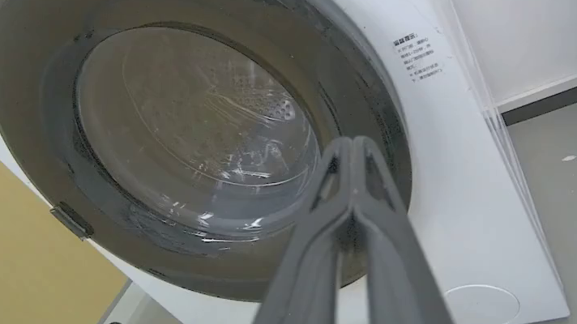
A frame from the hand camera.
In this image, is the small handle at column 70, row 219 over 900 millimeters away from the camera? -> Nope
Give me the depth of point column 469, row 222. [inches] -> About 17.5 inches
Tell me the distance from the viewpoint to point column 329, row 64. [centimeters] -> About 32.6 centimeters
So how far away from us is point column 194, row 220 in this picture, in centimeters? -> About 59.4 centimeters
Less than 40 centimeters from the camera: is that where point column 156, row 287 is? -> Nope
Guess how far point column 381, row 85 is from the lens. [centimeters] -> About 32.2 centimeters
